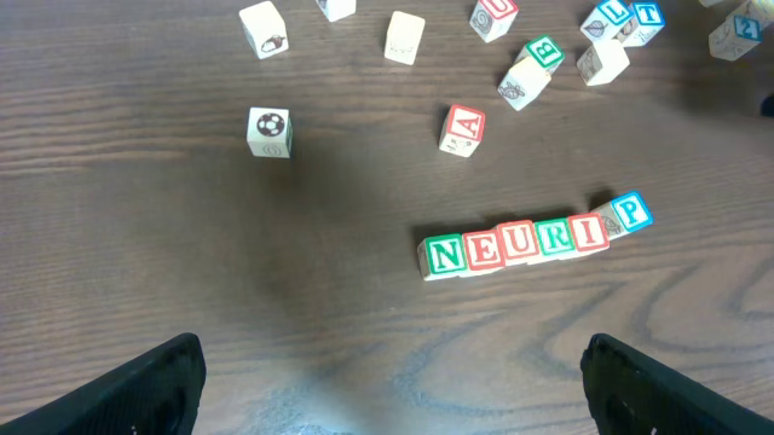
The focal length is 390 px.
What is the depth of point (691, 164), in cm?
38.4
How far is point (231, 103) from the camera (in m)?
0.343
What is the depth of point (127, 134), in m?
0.324
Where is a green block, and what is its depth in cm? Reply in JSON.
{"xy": [554, 237], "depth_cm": 31.1}
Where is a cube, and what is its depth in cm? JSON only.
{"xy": [270, 127], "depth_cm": 30.8}
